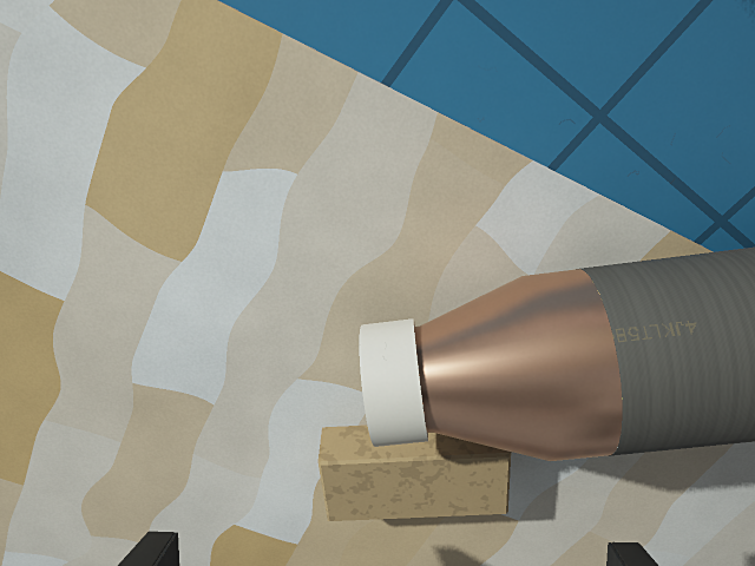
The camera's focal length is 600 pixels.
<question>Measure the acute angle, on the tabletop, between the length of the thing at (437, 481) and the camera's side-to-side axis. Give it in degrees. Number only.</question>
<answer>4</answer>
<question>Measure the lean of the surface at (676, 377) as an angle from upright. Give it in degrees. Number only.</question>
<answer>65</answer>
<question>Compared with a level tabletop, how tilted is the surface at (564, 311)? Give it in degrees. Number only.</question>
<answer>68</answer>
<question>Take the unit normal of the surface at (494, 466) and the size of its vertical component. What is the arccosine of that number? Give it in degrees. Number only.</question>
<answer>0</answer>
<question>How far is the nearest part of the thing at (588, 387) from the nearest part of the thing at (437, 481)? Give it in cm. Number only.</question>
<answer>1.5</answer>
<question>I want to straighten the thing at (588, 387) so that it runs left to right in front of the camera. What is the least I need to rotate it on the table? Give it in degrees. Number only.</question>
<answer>8</answer>
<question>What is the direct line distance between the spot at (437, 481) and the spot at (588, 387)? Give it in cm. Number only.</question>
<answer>6.8</answer>
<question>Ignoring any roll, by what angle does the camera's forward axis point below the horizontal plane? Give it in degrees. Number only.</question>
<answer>61</answer>
